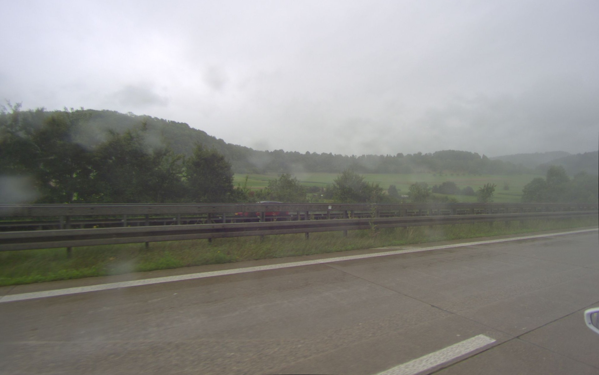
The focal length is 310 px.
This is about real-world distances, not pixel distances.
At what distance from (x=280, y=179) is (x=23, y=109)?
1874 inches

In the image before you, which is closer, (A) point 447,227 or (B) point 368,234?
(B) point 368,234

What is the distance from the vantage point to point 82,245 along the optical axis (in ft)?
19.6

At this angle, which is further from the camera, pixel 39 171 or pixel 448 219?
pixel 39 171

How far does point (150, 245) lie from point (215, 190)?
26.1 meters

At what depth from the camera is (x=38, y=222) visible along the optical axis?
7.32 metres

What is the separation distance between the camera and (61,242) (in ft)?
18.1

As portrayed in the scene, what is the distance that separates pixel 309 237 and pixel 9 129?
27487 millimetres

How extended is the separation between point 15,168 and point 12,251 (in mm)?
24523

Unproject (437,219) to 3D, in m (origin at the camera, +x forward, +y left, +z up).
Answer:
(10.85, -4.80, -1.02)

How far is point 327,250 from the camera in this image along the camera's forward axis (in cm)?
774

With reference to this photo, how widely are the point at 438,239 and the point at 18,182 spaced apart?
1210 inches

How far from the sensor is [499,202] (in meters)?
13.4

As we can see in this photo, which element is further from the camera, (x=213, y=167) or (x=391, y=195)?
(x=391, y=195)

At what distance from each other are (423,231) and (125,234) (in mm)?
8536

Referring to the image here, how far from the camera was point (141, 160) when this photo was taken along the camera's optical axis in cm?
2797

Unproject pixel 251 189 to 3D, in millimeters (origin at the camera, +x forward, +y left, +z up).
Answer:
(35443, 5837, 75)

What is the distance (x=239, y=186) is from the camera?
35551 millimetres

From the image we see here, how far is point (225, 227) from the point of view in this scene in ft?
23.4

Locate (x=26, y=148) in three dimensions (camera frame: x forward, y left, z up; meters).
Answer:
(23.95, 21.45, 3.10)

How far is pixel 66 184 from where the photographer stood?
24.9 meters

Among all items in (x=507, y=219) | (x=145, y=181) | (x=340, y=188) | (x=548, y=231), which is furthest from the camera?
(x=340, y=188)

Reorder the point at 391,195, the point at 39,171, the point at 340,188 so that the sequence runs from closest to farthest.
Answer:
1. the point at 39,171
2. the point at 340,188
3. the point at 391,195
